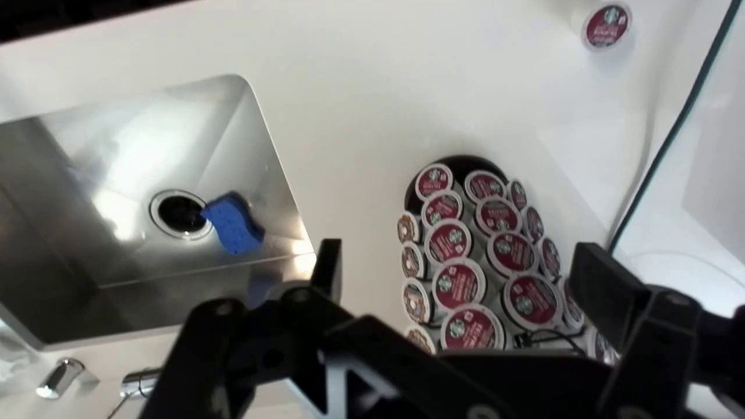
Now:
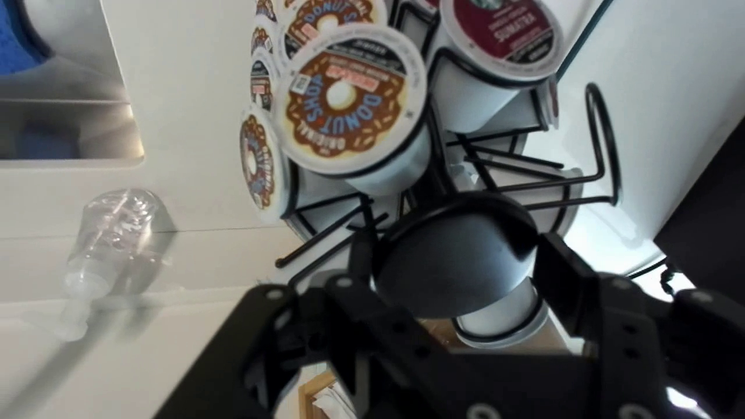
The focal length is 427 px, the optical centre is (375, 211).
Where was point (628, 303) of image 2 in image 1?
on the gripper
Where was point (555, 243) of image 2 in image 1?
on the gripper
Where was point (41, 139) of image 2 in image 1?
[261, 284]
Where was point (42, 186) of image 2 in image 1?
hidden
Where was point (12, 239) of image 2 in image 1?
hidden
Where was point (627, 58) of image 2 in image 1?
[701, 179]
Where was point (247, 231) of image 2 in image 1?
hidden
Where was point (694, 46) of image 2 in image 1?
out of view
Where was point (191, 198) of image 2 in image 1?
hidden
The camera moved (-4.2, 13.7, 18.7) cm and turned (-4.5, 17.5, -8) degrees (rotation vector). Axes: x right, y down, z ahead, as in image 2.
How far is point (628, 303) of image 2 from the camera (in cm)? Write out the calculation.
Match in image 1: it moves with the camera, so can't triangulate
Depth by eye: about 11.1 cm
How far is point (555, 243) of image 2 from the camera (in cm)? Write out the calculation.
Match in image 1: it moves with the camera, so can't triangulate
Depth by eye: about 15.1 cm
